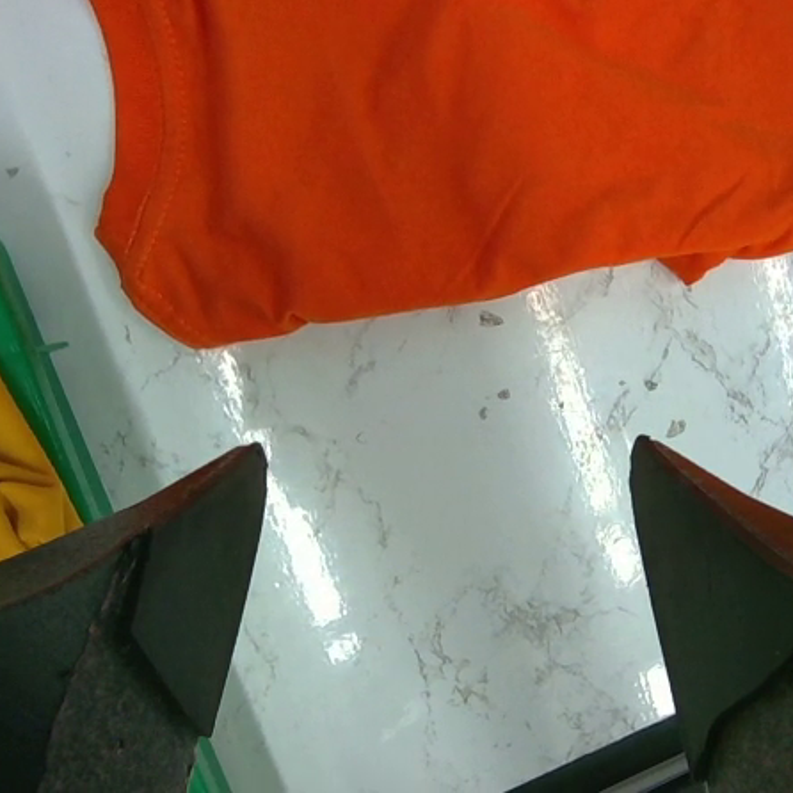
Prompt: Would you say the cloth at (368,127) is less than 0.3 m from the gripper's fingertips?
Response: yes

